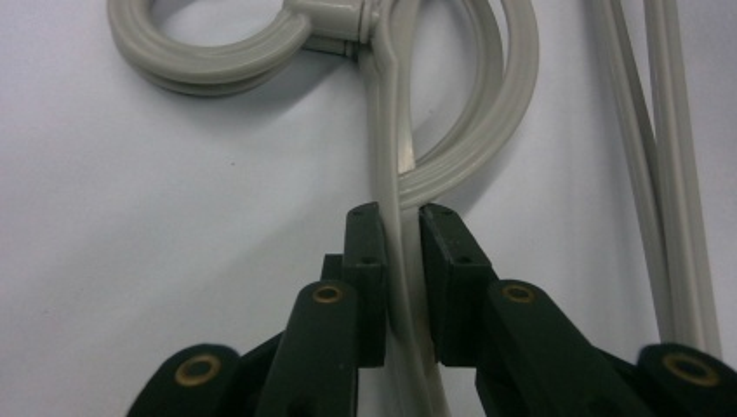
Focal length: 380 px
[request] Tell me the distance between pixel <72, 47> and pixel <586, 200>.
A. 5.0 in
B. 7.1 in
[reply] B. 7.1 in
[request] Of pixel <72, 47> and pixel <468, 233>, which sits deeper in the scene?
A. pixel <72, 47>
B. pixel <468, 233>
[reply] A. pixel <72, 47>
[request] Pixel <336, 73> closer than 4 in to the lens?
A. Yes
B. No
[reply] B. No
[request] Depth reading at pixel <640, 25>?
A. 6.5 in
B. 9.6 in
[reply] A. 6.5 in
